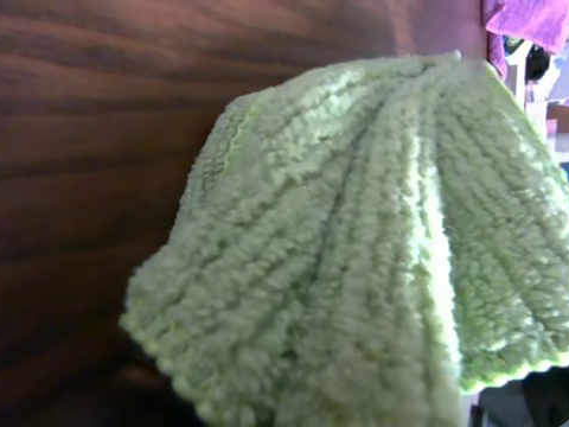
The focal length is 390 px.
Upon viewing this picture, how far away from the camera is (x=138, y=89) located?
6.3 cm

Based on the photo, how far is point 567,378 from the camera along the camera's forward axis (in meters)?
0.149

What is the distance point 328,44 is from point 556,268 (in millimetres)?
86

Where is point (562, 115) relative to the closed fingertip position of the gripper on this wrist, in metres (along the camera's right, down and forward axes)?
(1.170, -0.445, 1.521)

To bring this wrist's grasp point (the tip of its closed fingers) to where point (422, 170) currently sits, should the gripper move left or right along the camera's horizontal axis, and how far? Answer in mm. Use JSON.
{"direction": "right", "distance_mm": 27}

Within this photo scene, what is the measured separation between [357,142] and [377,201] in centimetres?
1.6

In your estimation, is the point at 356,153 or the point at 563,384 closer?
the point at 356,153

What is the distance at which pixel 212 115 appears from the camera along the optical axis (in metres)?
0.078

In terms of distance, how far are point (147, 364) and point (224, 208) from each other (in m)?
0.032

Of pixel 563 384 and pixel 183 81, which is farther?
pixel 563 384

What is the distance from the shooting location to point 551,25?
1.281 ft

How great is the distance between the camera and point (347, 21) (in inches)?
5.00

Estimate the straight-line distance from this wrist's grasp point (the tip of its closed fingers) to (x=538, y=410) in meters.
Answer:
0.127

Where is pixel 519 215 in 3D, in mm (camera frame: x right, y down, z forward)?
(42, 0, 68)

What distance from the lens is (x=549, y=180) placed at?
7.0cm

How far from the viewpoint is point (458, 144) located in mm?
74

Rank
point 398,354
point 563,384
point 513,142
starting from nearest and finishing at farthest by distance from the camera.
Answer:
point 398,354, point 513,142, point 563,384

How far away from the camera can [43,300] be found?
0.053m

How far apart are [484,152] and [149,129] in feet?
0.201

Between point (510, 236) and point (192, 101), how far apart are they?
63 millimetres

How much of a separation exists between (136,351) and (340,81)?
0.217 feet

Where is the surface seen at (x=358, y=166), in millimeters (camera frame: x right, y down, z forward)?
(13, -8, 70)

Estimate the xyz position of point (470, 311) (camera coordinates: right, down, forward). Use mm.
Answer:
(31, 16, 65)

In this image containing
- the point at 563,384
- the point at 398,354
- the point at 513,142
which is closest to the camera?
the point at 398,354

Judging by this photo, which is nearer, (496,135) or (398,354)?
(398,354)

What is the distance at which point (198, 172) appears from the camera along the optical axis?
0.074 meters

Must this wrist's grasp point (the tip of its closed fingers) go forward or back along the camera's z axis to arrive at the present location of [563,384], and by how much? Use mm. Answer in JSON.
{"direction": "forward", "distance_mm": 53}
